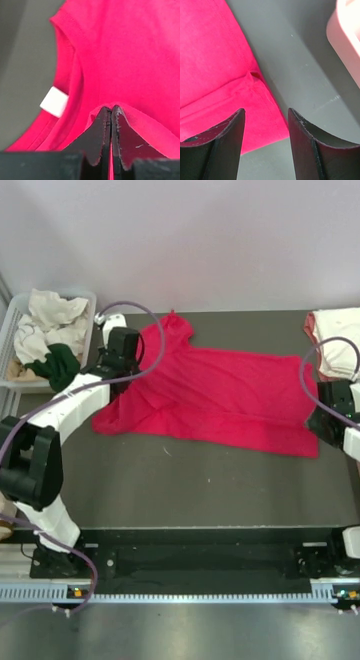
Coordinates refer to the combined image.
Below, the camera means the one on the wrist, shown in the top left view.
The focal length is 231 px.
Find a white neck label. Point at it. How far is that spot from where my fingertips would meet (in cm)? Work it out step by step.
Where the fingertips would meet: pixel (111, 112), depth ≈ 14.9 cm
White neck label: pixel (54, 100), depth ≈ 25.5 cm
Forward = object depth − fingertip depth = 25.5 − 14.9 = 10.6 cm
Right of the fingertips ≈ -6.3 cm
Down from the fingertips ≈ 0.0 cm
Distance = √(forward² + right² + down²) = √(10.6² + (-6.3)² + 0.0²) = 12.3 cm
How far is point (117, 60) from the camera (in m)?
0.276
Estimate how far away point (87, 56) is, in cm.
26.9
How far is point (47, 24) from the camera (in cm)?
27.7
